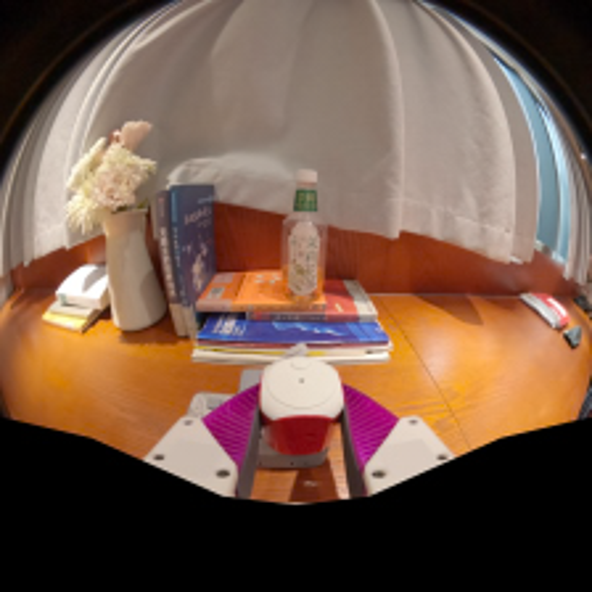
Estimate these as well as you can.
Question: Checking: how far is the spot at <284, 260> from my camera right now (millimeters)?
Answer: It's 340 mm away.

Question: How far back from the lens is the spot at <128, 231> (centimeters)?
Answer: 30.6 cm or so.

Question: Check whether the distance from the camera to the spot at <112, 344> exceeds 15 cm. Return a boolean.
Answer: true

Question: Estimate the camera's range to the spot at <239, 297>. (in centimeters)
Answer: About 37.4 cm from the camera.

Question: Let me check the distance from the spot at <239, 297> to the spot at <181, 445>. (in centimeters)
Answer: They're about 31.1 cm apart.

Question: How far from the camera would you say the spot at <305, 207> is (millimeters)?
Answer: 310 mm.

